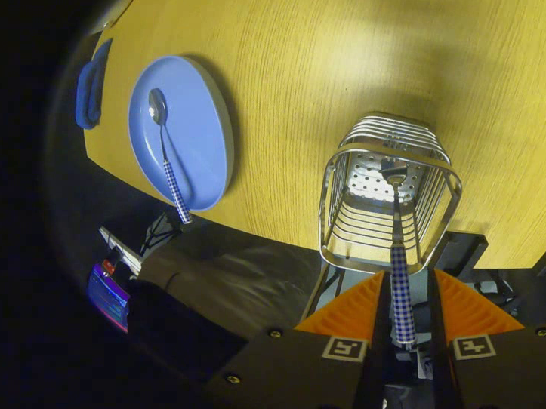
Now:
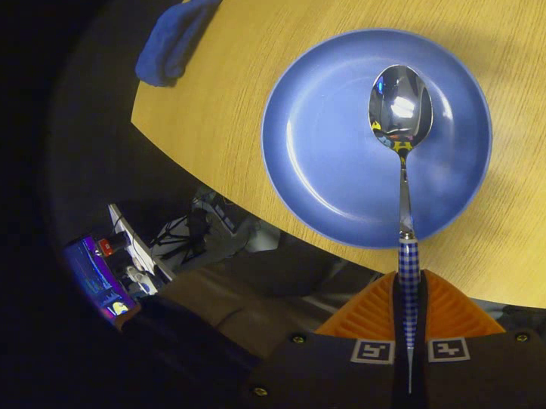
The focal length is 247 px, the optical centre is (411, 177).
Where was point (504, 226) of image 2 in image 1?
[282, 181]
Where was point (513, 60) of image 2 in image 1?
[246, 36]
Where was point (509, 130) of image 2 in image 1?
[251, 99]
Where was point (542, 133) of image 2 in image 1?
[279, 91]
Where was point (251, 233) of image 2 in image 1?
hidden
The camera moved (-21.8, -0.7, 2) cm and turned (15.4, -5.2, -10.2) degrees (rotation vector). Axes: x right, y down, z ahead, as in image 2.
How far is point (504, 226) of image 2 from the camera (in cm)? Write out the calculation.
In image 1: (282, 181)
Lens distortion: too large to triangulate
Estimated depth ≈ 23.4 cm
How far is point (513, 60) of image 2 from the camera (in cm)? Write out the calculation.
In image 1: (246, 36)
Lens distortion: too large to triangulate
Estimated depth ≈ 19.8 cm
